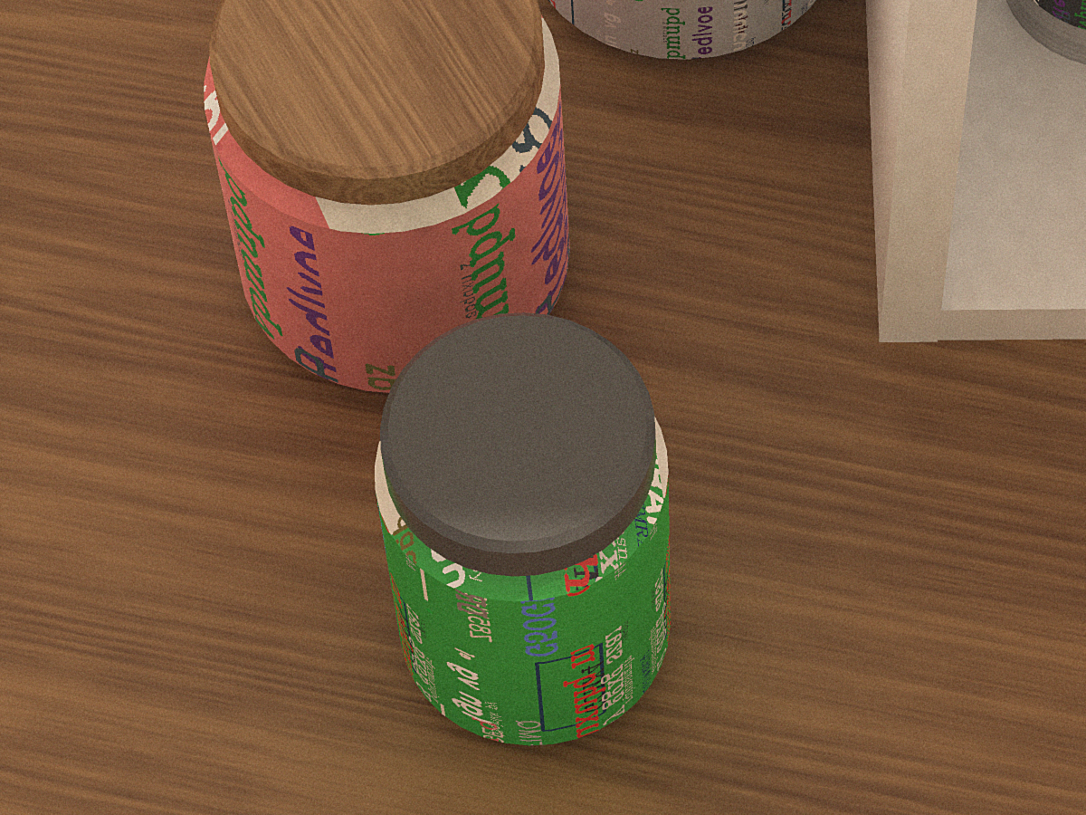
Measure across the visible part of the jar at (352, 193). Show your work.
True span ≈ 8.5 cm
Edges: (224, 201), (566, 181)
Apparent span = √((566 − 224)² + (201 − 181)²) = 343 px
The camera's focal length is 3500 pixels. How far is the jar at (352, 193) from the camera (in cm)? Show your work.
Distance = focal length × true span ÷ apparent span = 3500 × 8.5 ÷ 343 = 86.7 cm
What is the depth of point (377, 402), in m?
0.898
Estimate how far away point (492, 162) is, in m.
0.827
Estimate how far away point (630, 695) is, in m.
0.840
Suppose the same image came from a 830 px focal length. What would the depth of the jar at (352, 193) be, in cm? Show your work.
Distance = focal length × true span ÷ apparent span = 830 × 8.5 ÷ 343 = 20.6 cm
